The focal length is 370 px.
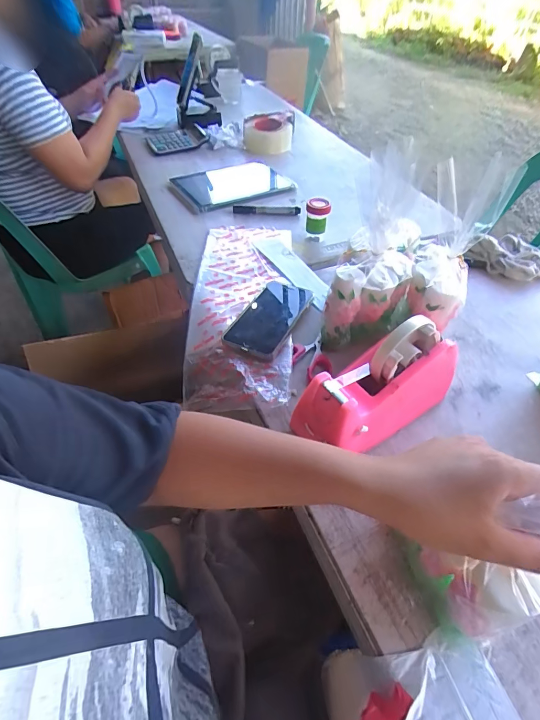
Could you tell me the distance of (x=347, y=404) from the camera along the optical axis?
33.9 centimetres

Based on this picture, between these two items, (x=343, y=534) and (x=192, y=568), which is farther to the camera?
(x=192, y=568)

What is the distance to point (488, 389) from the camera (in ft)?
1.582

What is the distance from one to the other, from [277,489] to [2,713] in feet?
0.596

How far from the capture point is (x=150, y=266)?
1.245m

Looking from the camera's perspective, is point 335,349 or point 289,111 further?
point 289,111

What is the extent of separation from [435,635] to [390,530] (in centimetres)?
8.3

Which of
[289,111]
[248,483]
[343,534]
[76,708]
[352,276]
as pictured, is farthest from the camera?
[289,111]

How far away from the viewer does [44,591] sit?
0.574 ft

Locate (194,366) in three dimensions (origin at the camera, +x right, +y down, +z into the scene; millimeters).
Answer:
(-101, 9, 500)

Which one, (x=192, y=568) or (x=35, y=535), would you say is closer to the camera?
(x=35, y=535)

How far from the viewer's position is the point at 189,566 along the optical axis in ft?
1.518

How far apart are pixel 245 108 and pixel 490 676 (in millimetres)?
1601

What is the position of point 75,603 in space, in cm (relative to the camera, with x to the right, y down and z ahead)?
(-9.5, 12.0, 18.3)

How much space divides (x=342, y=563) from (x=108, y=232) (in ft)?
3.624

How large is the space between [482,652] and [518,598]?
0.113 m

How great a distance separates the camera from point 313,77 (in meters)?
2.299

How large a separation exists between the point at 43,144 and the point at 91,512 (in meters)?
0.937

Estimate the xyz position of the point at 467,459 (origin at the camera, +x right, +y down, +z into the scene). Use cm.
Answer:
(12.3, 6.2, 23.3)

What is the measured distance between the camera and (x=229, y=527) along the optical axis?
1.718 feet

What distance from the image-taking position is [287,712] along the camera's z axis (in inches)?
16.11

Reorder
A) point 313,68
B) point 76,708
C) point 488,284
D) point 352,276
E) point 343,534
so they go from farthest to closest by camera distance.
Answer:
point 313,68 → point 488,284 → point 352,276 → point 343,534 → point 76,708

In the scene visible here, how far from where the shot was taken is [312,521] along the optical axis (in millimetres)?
369
